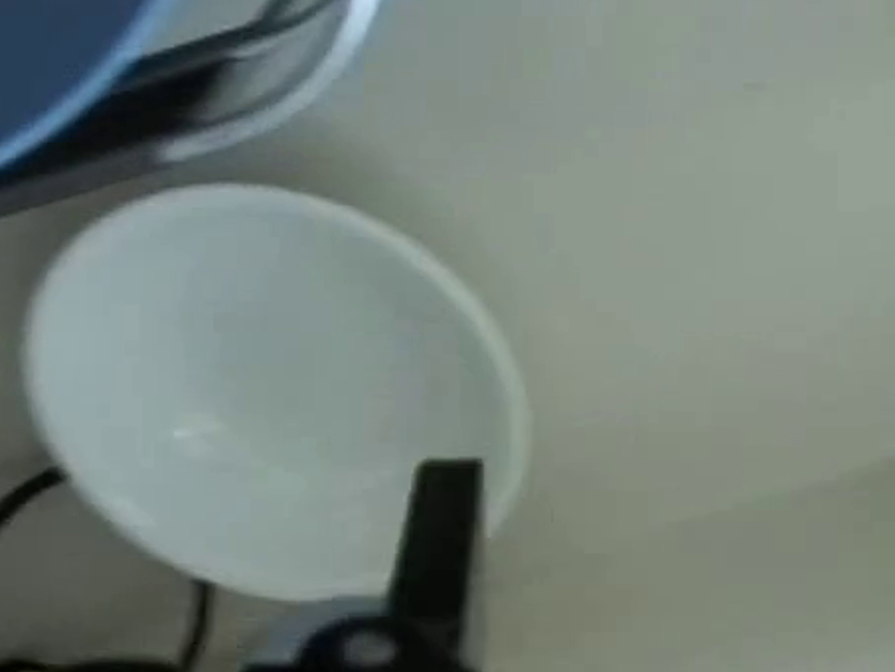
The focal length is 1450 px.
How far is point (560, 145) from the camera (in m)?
0.38
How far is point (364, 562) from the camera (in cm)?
43.0
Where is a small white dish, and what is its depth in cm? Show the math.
Position in the image: (267, 354)
Opposite edges: (29, 311), (522, 476)
Span in the image = √((522 - 29)² + (476 - 311)²) = 520 px
Actual span ≈ 13.8 cm
Distance from the camera = focal length × actual span / span in the image = 1450 × 13.8 / 520 = 38.5 cm
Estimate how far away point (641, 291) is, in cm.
39.8
